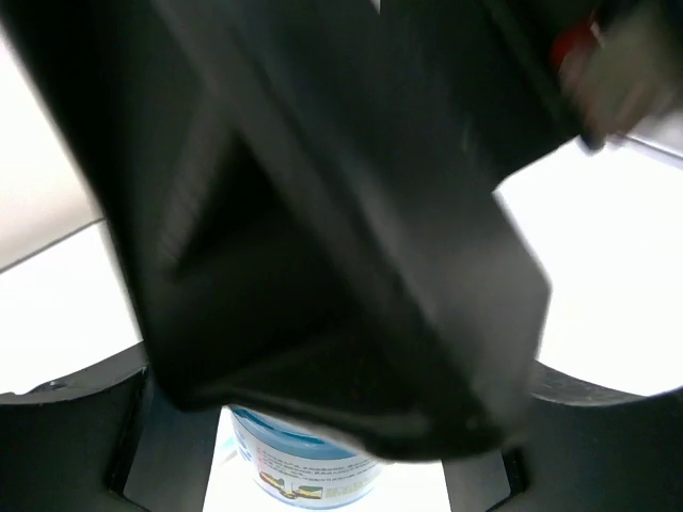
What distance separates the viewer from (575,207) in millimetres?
463

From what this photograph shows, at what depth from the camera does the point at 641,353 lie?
1.141ft

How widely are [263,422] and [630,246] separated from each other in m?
0.445

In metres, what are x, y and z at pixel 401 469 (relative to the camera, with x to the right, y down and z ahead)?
(0.044, 0.158, 0.316)

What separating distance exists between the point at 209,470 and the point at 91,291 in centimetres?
44.5

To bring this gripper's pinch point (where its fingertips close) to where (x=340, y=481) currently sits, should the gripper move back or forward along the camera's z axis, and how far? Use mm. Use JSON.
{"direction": "back", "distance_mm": 30}

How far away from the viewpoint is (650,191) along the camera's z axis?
0.464 m

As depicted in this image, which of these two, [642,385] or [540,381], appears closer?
[540,381]

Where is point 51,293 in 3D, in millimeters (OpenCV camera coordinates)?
(-344, 37, 486)

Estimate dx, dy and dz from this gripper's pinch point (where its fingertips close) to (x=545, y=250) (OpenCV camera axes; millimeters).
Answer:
(215, -29, 282)

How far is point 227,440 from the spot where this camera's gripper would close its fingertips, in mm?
254

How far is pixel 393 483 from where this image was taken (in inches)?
12.26

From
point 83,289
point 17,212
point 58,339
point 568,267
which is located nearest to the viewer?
point 568,267

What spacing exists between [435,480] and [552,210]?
1.036 feet

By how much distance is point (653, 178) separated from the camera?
0.475 m

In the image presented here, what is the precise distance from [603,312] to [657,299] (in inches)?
2.05

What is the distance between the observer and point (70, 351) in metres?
0.428

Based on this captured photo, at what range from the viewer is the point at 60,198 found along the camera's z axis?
0.543 metres

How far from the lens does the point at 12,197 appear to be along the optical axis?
505mm

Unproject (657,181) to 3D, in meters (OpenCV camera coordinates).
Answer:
(0.358, -0.092, 0.472)

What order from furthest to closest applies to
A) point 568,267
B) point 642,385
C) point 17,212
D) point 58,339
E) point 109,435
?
point 17,212 → point 58,339 → point 568,267 → point 642,385 → point 109,435

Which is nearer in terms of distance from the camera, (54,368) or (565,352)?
(565,352)

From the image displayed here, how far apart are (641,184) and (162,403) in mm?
553

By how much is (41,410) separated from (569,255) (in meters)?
0.457

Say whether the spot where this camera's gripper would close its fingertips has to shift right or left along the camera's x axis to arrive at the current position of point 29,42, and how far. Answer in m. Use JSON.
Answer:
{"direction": "left", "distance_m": 0.029}

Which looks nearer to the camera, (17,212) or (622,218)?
(622,218)

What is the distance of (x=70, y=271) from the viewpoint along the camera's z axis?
0.506 meters
